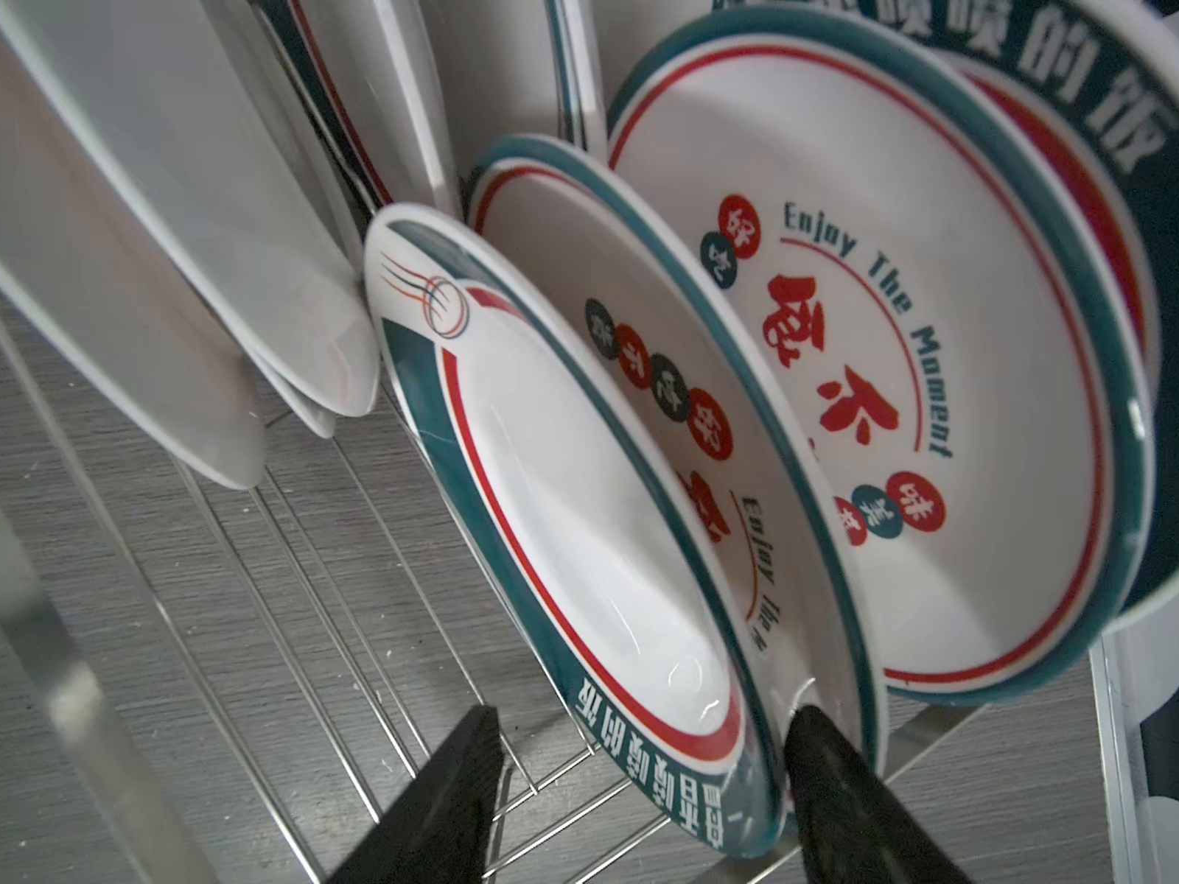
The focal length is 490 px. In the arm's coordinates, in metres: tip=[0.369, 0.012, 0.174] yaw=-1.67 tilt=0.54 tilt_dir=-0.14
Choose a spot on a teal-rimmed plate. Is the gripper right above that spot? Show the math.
Teal-rimmed plate: pixel (584, 520)
Spot straight below the gripper: (637, 615)
Error right in the image ≈ -0.019 m
Error up in the image ≈ 0.031 m
Image right, in the arm's axes = (cos(yaw), sin(yaw)) = (cos(-1.67), sin(-1.67)) = (-0.099, -0.995)
Image up, in the arm's axes = (-sin(yaw), cos(yaw)) = (0.995, -0.099)
Move = error right × image right + error up × image up = -0.019 × (-0.099, -0.995) + 0.031 × (0.995, -0.099) = (0.033, 0.016) m
Target = tip + move = (0.369, 0.012) + (0.033, 0.016) = (0.402, 0.028) m
Distance to move = √(0.033² + 0.016²) = 0.037 m
Lined up (within 0.02 m)? 0.037 ≥ 0.02, so no
